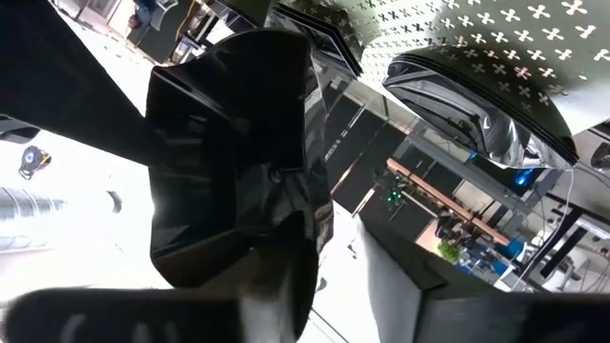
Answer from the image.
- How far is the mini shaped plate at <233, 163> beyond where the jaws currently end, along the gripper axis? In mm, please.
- About 26 mm along the axis.
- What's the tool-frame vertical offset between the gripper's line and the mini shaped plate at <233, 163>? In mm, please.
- It's 16 mm up.
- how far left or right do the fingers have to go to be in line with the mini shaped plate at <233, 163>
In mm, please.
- 41 mm to the left or so.
